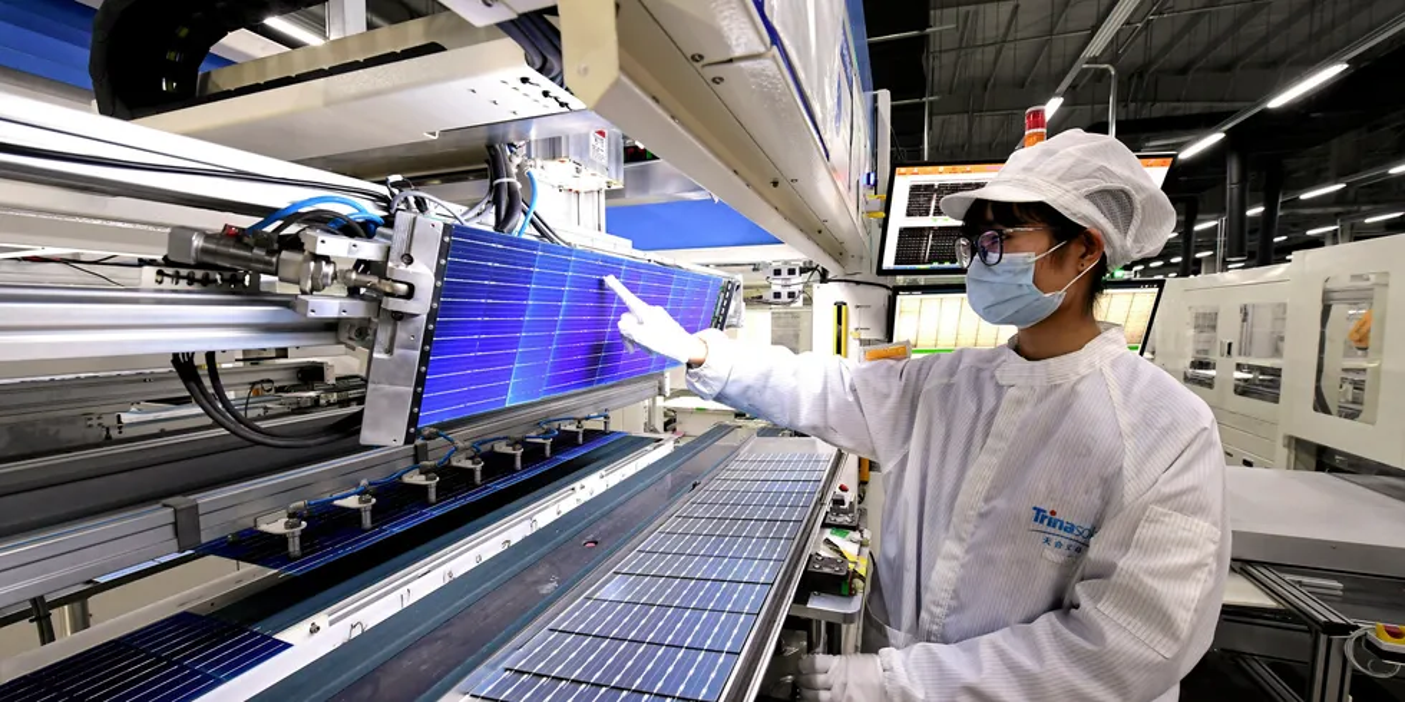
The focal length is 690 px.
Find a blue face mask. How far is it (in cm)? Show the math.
Pixel: (1012, 291)
Edge pixels: (967, 288), (1090, 270)
Span in the image = sqrt((1090 - 967)^2 + (288 - 270)^2) = 124 px
Real span ≈ 16.0 cm
Depth = focal length * real span / span in the image = 690 * 16.0 / 124 = 89.0 cm
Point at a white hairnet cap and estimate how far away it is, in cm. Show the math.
Pixel: (1086, 192)
Edge pixels: (942, 198), (1174, 215)
Span in the image = sqrt((1174 - 942)^2 + (215 - 198)^2) = 233 px
Real span ≈ 28.3 cm
Depth = focal length * real span / span in the image = 690 * 28.3 / 233 = 83.8 cm
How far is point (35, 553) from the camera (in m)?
0.662
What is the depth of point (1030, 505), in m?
0.866
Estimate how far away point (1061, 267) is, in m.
0.866
